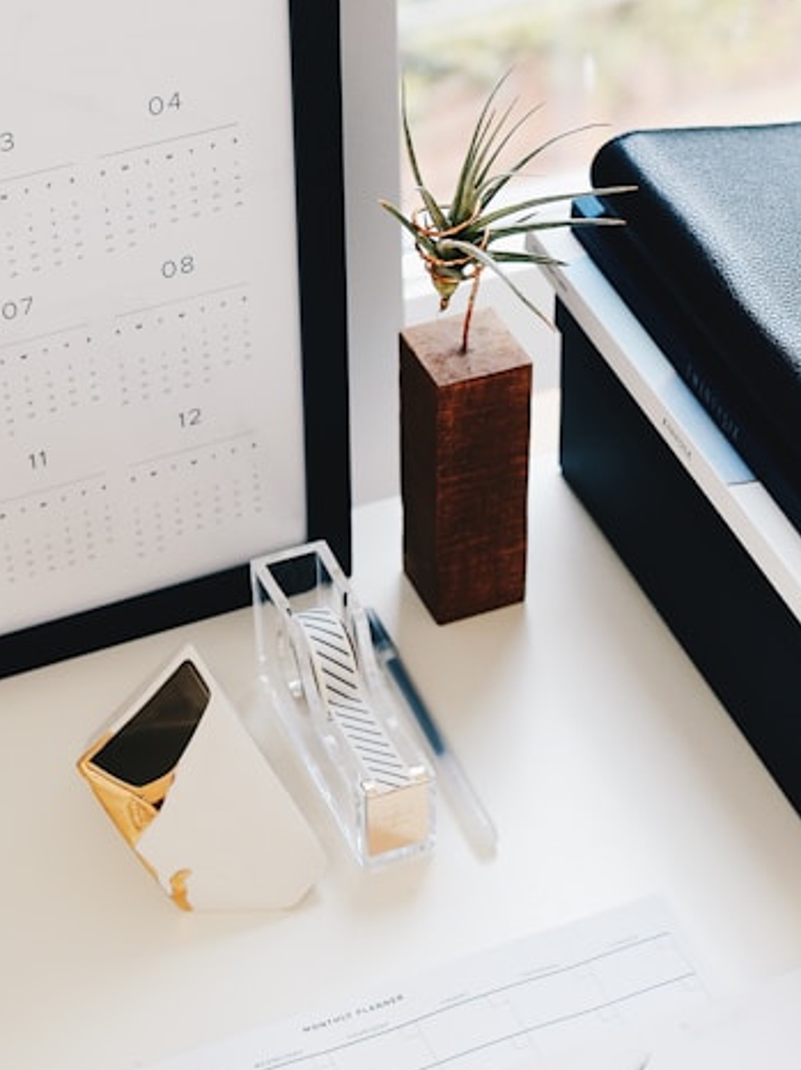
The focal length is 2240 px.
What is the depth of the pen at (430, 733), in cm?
106.6
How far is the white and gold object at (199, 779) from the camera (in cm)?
99.7
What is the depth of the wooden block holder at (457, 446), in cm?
107.8
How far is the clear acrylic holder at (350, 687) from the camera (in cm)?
104.7
